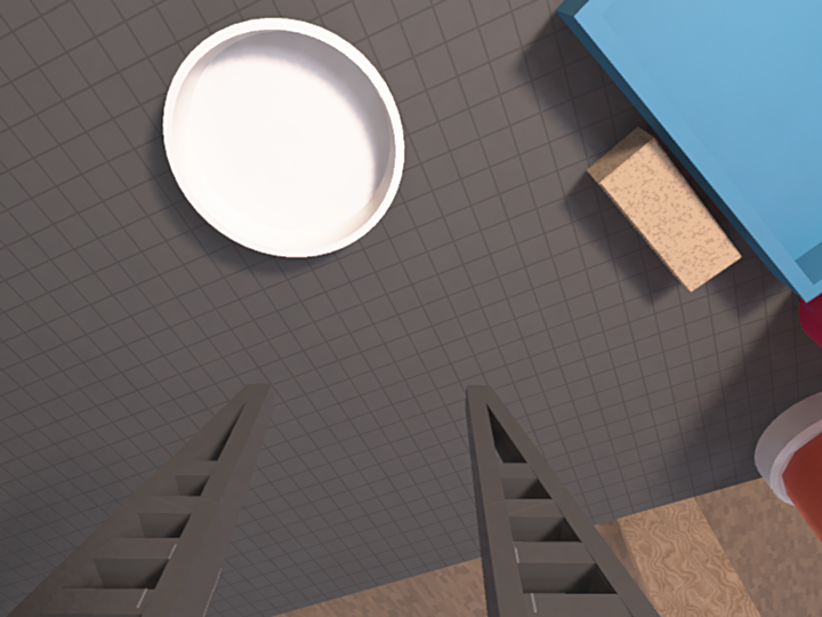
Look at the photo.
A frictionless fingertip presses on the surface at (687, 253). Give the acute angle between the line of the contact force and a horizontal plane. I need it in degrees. 90 degrees.
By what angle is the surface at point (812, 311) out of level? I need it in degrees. 90 degrees.
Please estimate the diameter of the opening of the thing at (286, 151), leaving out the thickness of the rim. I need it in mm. 89 mm.
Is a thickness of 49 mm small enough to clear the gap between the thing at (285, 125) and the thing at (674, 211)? Yes.
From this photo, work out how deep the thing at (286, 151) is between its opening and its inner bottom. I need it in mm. 15 mm.
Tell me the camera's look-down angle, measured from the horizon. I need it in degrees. 58 degrees.
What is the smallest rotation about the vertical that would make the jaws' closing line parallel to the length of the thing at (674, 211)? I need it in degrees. 46 degrees.
